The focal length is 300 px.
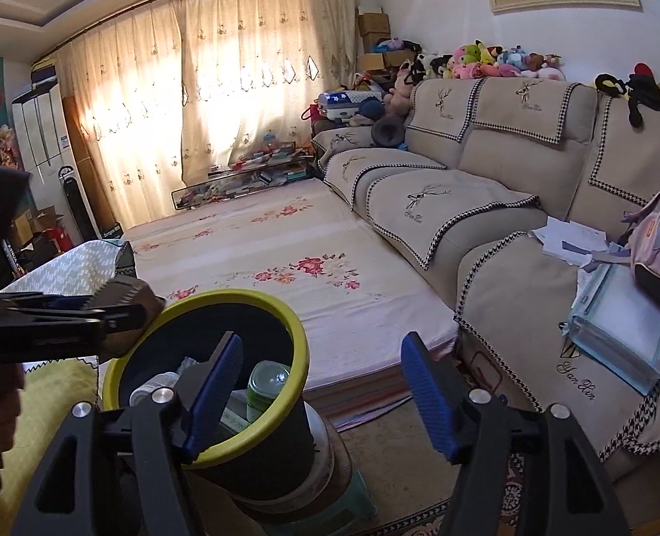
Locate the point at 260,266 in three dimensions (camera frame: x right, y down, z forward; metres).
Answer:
(-0.316, -0.009, 1.336)

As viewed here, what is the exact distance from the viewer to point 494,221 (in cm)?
83.5

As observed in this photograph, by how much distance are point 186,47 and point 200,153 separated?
3.498 feet

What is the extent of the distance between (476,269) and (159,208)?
9.065 ft

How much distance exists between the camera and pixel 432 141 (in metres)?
1.626

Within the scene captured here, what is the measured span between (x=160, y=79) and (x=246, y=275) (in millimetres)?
2175

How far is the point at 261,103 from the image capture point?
237.2 centimetres

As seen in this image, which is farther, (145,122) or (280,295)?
(145,122)

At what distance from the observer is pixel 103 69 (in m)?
1.642

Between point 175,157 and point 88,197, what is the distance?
36.15 inches

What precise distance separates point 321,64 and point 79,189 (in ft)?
7.869

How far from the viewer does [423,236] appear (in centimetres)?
94.6

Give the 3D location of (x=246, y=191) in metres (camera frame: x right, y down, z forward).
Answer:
(-0.694, -0.638, 2.363)

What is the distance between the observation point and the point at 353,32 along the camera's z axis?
7.072 ft

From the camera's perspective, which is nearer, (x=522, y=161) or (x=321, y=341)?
(x=321, y=341)

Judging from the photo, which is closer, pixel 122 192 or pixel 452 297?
pixel 452 297

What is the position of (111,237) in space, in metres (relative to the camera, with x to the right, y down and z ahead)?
(-2.062, -0.280, 2.231)

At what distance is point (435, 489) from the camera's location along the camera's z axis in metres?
0.619

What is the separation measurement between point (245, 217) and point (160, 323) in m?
1.654

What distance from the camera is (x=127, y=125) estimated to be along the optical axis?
79.57 inches

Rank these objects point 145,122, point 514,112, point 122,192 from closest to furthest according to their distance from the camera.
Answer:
point 514,112, point 145,122, point 122,192

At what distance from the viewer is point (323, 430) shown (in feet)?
1.433

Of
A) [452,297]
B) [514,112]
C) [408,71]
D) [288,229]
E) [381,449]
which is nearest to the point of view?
[381,449]
